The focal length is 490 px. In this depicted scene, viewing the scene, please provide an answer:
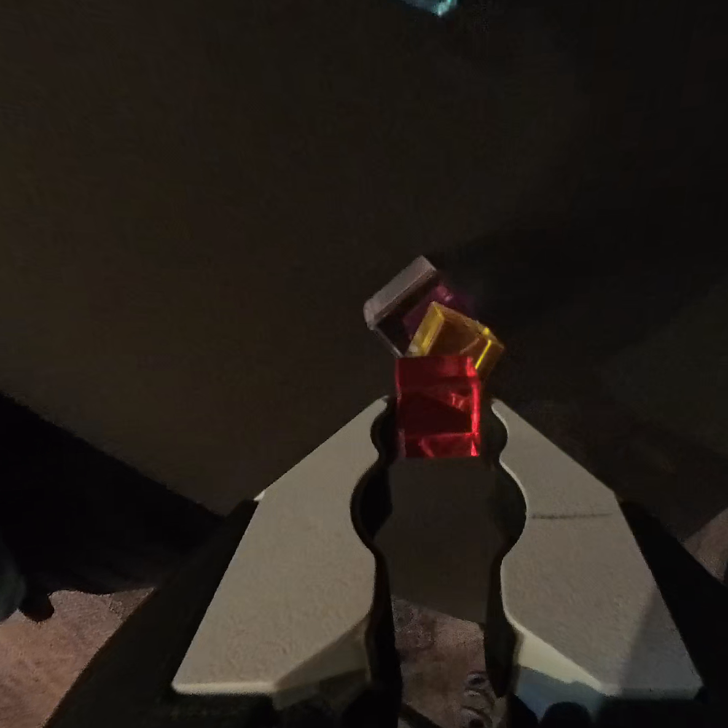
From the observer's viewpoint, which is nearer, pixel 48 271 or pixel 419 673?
pixel 48 271

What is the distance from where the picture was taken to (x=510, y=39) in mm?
217

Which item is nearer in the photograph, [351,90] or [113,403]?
[351,90]

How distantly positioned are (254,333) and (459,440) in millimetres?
151

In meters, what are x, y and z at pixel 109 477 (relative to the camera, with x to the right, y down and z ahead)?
(-0.259, 0.123, 0.551)

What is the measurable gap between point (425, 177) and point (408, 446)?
142 millimetres

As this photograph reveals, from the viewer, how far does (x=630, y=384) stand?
0.271m

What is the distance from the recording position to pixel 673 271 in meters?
0.249

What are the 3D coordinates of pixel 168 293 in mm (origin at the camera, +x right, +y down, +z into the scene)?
(-87, -29, 255)

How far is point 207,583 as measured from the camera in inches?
3.08

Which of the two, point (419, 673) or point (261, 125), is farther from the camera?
point (419, 673)

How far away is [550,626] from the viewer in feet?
0.204

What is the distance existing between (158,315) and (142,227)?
4.0 centimetres

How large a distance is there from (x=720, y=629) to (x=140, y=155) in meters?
0.247

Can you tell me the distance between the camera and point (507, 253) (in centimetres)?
24.8

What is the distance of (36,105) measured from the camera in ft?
0.726

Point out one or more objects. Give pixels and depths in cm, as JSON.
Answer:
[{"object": "purple cube", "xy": [449, 299], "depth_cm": 20.3}, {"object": "dark chair seat", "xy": [172, 146], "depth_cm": 22.8}, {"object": "yellow cube", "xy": [459, 340], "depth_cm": 18.5}, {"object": "translucent red cube", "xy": [440, 408], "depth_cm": 14.4}]

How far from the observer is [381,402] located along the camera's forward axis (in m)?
0.130
